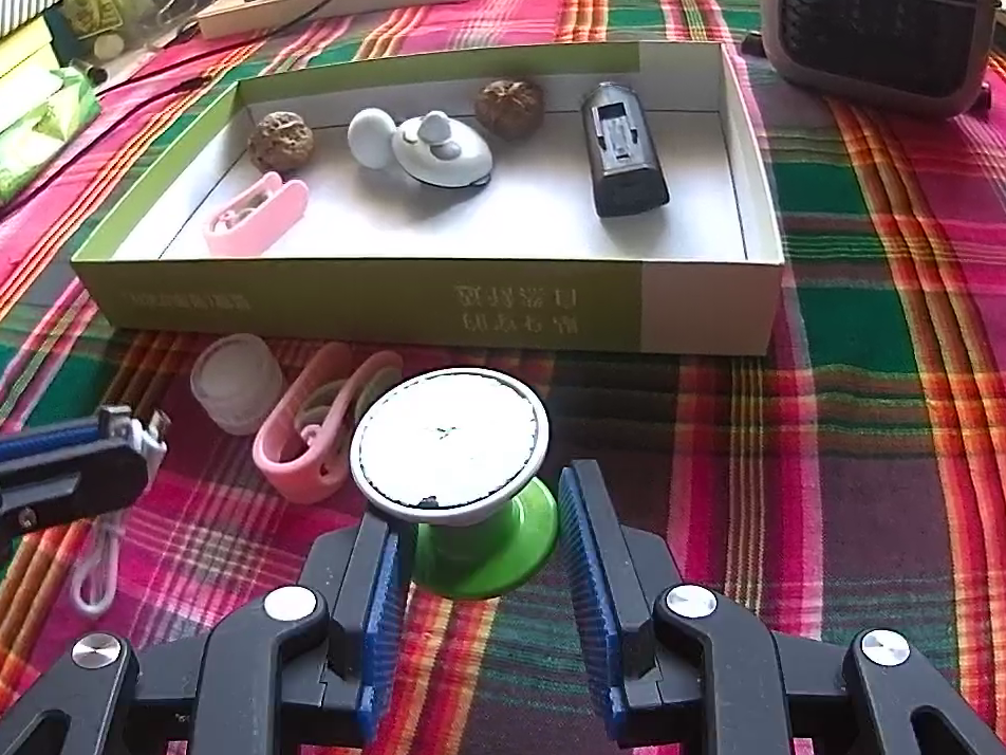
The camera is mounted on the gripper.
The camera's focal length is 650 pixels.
To fit around the green-based round stand, the fingers should spread 28 mm.
From the look of it, the green-based round stand is 102 mm from the camera.
The span of the green-based round stand along its longest direction is 42 mm.
